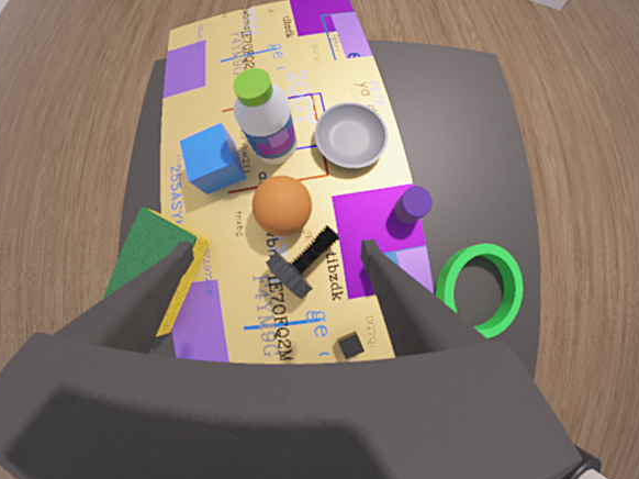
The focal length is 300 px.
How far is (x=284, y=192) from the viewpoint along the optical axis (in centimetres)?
25.3

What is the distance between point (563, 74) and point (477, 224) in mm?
1752

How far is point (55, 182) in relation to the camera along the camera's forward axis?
113.9 cm

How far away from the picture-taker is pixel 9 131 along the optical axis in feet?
3.98

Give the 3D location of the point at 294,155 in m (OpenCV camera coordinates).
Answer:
(-0.026, -0.090, 0.315)

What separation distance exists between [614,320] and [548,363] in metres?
0.51

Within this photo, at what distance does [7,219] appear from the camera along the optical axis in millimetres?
1125

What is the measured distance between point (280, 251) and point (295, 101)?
17.2 centimetres

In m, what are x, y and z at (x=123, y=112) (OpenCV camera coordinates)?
(-0.955, -0.615, 1.172)

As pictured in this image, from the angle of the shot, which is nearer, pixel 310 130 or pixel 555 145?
pixel 310 130

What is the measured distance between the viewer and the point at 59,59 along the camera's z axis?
4.160 ft

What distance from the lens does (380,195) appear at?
0.31 m

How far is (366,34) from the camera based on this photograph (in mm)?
1188

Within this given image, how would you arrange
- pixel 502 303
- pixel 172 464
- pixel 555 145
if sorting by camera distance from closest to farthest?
pixel 172 464, pixel 502 303, pixel 555 145

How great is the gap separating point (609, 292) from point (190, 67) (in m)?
1.83

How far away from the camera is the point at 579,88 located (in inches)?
44.92
